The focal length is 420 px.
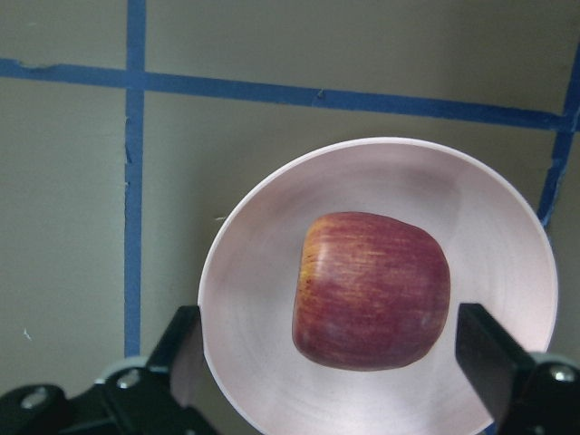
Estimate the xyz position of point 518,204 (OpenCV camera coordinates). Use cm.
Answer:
(11.2, -0.6, 21.5)

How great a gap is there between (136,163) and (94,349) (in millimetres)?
123

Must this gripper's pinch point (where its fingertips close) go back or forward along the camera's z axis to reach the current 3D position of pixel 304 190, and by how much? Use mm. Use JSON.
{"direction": "forward", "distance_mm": 69}

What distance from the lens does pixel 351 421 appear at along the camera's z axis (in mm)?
265

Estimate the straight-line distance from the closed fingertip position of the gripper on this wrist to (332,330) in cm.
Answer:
1.9

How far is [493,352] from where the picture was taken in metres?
0.12

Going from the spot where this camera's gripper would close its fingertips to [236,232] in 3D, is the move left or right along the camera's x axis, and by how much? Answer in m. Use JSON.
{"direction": "left", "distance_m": 0.043}

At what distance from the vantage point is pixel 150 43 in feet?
0.73

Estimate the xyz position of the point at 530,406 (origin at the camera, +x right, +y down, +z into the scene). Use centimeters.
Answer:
(4.4, 3.6, 8.1)

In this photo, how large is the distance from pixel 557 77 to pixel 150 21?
217 millimetres

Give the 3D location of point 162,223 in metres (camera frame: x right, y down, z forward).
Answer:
(-0.078, 0.004, 0.246)

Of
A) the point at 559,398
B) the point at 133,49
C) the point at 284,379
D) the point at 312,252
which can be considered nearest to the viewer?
the point at 559,398

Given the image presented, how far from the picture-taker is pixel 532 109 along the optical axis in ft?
0.75

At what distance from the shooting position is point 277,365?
0.845 ft

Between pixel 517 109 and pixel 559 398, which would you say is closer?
pixel 559 398

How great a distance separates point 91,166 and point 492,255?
0.23m

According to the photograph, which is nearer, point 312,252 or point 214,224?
point 312,252

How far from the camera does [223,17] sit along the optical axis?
219 millimetres

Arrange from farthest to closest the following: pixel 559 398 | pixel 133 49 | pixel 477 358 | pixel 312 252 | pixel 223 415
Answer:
pixel 223 415 > pixel 133 49 > pixel 312 252 > pixel 477 358 > pixel 559 398

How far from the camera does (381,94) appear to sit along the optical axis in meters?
0.23

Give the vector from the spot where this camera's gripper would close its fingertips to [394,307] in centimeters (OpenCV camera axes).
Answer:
(2.8, -0.1, 1.4)

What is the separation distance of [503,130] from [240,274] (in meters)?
0.17

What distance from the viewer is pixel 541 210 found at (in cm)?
24.4

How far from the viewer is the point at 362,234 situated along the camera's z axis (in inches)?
7.33

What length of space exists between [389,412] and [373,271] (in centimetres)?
13.7

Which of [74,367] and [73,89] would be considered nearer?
[73,89]

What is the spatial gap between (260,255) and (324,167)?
63 millimetres
